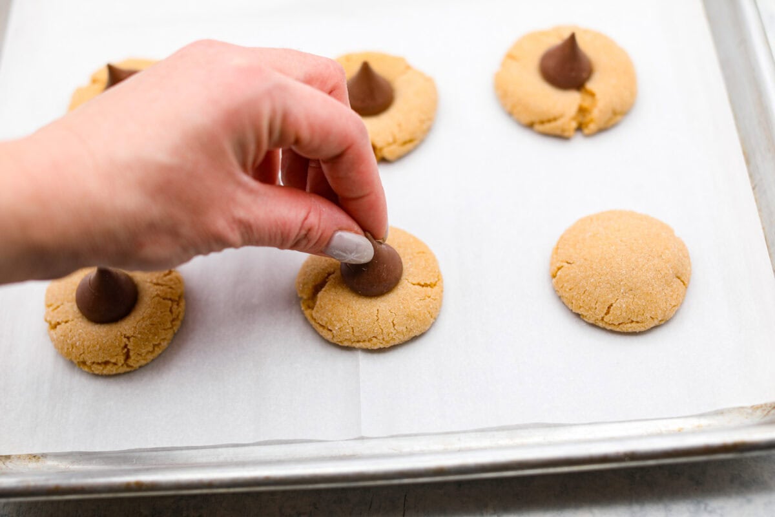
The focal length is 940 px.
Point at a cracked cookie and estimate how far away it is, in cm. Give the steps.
Location: (375, 310)
Edges: (302, 310), (443, 287)
Apparent size = sqrt((443 - 302)^2 + (310 - 287)^2) = 143 px
Physical size ≈ 5.2 cm
Distance = focal length * physical size / apparent size = 940 * 5.2 / 143 = 34.2 cm
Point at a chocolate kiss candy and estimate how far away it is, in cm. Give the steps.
Location: (106, 295)
Edges: (75, 303), (136, 287)
Apparent size = sqrt((136 - 75)^2 + (303 - 287)^2) = 63 px
Physical size ≈ 2.3 cm
Distance = focal length * physical size / apparent size = 940 * 2.3 / 63 = 34.3 cm
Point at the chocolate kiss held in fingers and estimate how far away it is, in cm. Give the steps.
Location: (374, 271)
Edges: (347, 286), (400, 256)
Apparent size = sqrt((400 - 347)^2 + (286 - 256)^2) = 61 px
Physical size ≈ 2.1 cm
Distance = focal length * physical size / apparent size = 940 * 2.1 / 61 = 32.4 cm
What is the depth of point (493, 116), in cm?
39.1
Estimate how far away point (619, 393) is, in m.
0.327
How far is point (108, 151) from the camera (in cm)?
25.5
